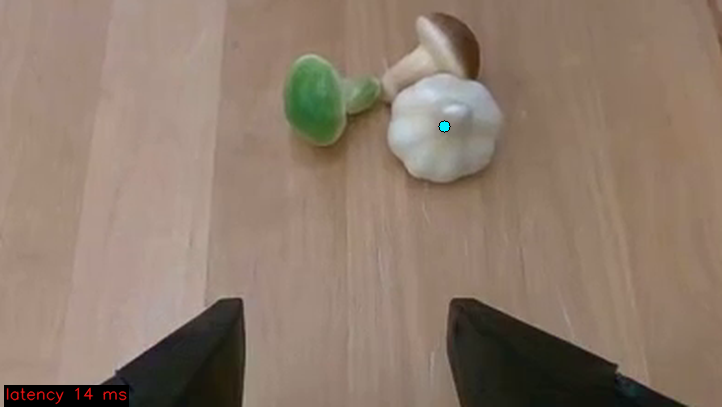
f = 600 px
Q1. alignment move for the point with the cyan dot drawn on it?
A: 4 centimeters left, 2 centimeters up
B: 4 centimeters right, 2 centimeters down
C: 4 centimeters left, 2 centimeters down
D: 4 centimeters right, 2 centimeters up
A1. D

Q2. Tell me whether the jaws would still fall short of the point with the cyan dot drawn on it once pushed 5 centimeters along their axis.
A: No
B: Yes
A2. B

